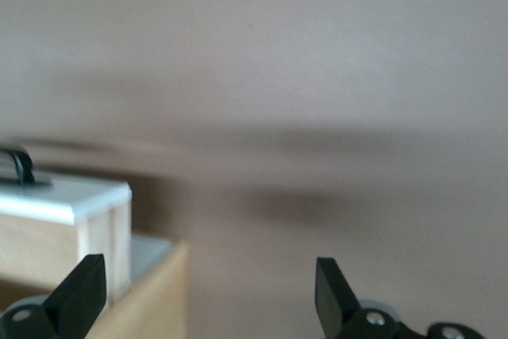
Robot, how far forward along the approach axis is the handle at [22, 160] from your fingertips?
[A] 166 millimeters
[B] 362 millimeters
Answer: A
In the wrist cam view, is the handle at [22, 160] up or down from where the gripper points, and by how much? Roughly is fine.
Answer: 16 millimeters up
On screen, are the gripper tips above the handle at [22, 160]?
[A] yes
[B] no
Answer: B
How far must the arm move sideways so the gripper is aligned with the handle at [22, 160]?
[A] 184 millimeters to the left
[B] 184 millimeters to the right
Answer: A
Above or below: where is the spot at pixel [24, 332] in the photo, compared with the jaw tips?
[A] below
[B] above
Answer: A
